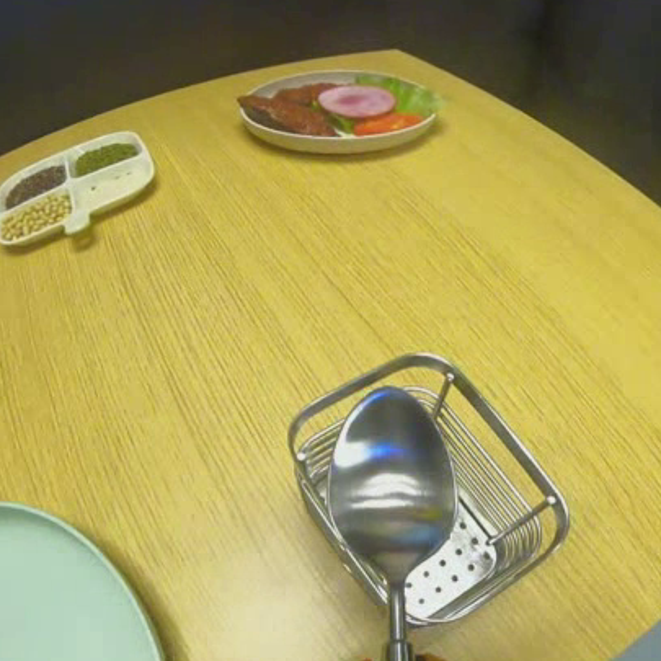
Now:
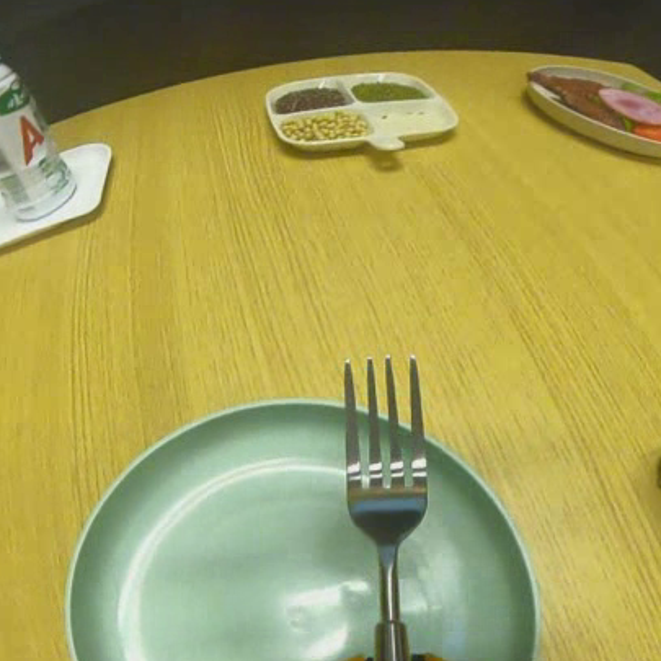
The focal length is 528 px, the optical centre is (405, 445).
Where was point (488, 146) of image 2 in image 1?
[187, 192]
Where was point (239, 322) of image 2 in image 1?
out of view
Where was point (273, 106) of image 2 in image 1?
[2, 202]
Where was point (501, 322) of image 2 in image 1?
[153, 387]
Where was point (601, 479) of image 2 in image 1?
[243, 528]
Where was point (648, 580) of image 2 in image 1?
[305, 621]
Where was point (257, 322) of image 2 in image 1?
out of view
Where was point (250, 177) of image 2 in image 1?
out of view
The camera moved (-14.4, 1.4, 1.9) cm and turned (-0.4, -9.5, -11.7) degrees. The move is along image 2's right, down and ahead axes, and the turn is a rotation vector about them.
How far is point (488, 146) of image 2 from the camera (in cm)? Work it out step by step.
Same point in image 1: (187, 192)
Lens distortion: too large to triangulate
Depth ≈ 37.9 cm
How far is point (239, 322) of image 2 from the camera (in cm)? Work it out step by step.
Same point in image 1: out of view, so can't triangulate
Depth ≈ 27.5 cm
